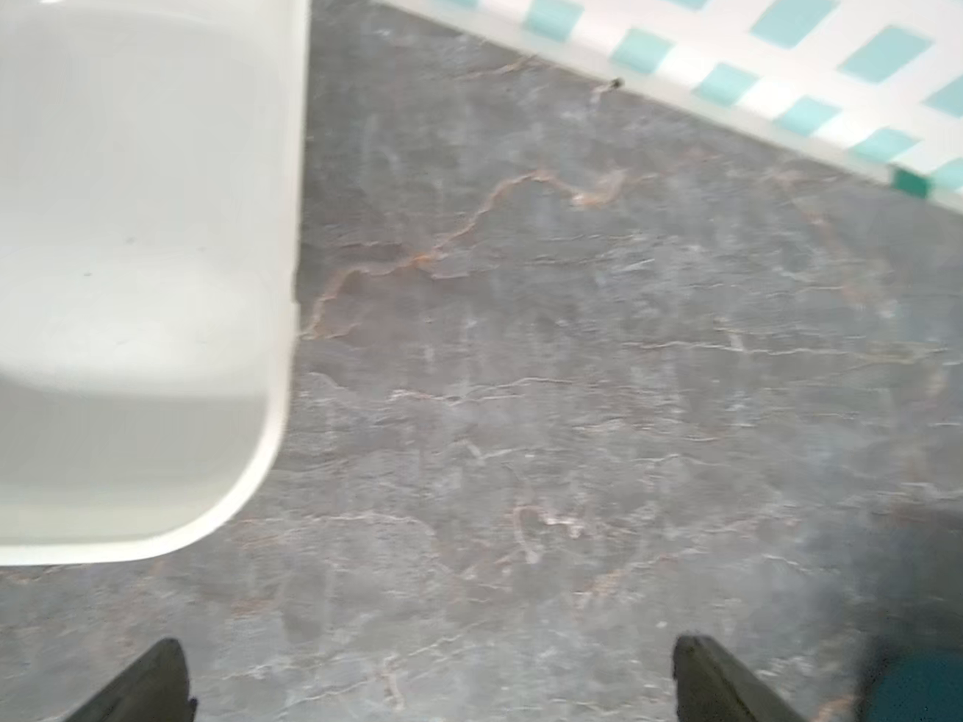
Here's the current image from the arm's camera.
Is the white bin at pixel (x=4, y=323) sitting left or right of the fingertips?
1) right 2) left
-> 2
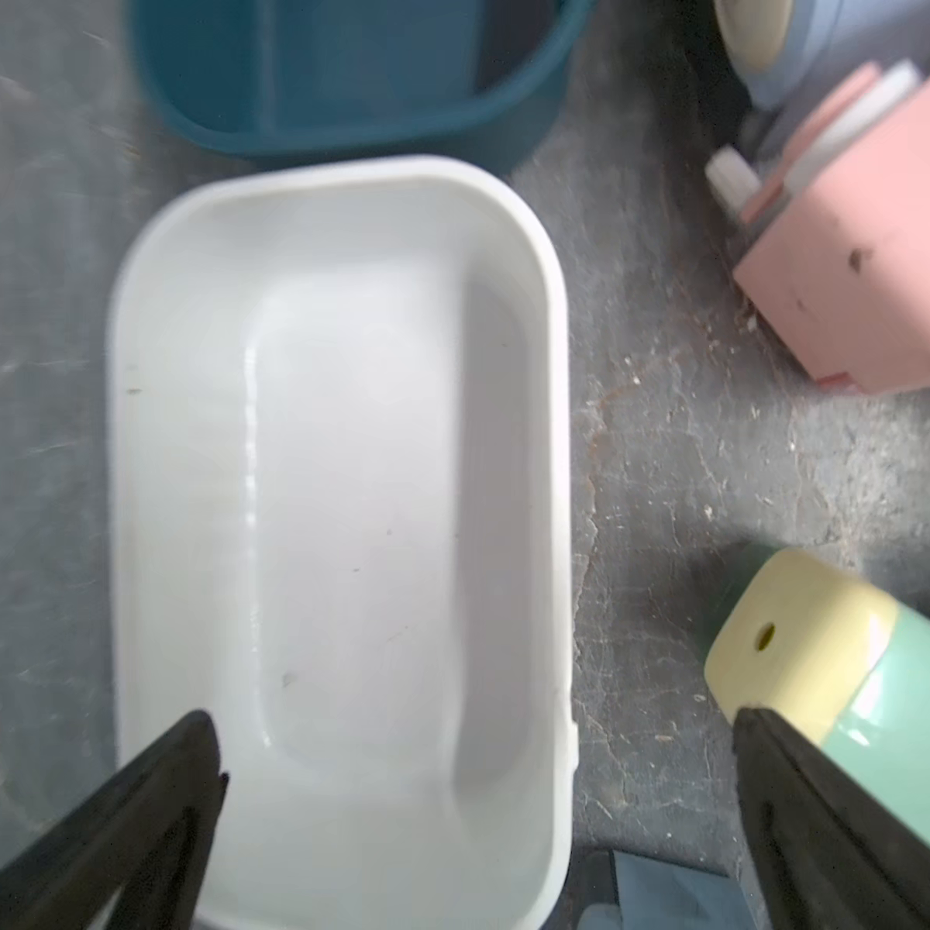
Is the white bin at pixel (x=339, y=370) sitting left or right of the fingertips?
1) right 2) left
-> 2
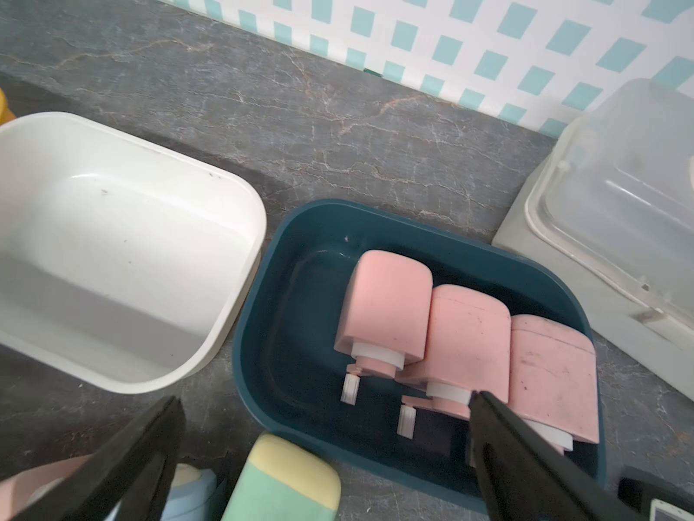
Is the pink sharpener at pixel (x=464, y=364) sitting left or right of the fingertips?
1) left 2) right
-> 2
